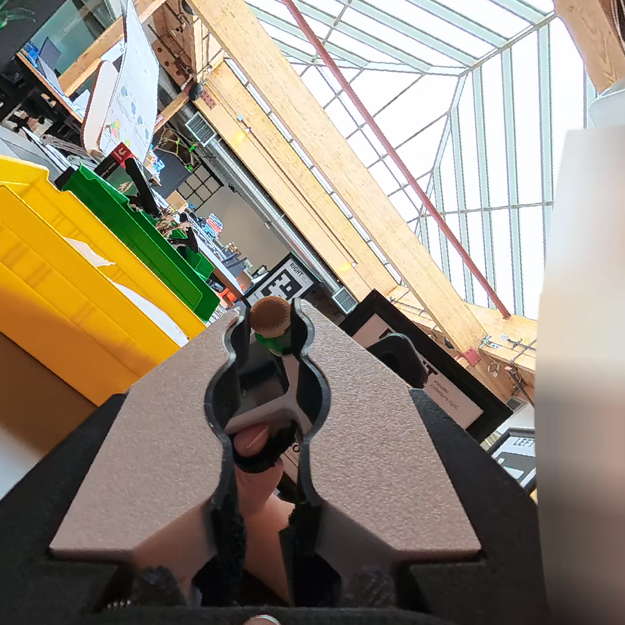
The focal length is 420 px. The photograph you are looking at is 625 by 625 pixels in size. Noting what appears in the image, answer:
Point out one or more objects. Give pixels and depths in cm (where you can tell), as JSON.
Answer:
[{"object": "green bin", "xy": [146, 225]}, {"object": "yellow bin", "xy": [32, 258], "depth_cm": 33.4}]

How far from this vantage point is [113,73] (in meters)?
1.113

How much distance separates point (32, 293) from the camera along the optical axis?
341 millimetres

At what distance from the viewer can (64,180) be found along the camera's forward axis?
2.892 ft

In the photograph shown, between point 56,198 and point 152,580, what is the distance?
0.557 metres

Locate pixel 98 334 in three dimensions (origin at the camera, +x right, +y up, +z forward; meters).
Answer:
(-0.197, -0.023, 0.364)

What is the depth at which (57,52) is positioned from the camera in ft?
14.569

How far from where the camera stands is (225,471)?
0.073 metres

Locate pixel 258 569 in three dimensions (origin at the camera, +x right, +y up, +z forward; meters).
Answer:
(-0.049, -0.219, 0.334)

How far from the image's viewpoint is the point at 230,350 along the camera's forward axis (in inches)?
4.20

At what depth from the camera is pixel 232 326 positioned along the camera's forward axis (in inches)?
4.65

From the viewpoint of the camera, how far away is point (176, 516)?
6.3 cm
